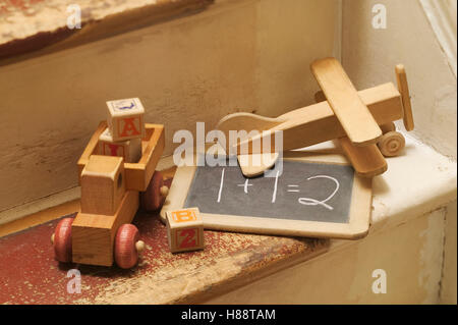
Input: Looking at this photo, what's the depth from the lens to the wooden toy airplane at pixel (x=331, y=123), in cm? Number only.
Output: 99.6
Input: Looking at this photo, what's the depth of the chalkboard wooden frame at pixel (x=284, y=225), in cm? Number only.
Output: 92.9
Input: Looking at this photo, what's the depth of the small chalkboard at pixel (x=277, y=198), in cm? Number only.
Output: 96.5
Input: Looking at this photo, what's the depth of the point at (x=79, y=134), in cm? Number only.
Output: 98.8
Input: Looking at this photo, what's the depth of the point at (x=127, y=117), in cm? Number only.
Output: 89.1
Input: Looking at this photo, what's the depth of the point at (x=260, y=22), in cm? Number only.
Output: 103.2
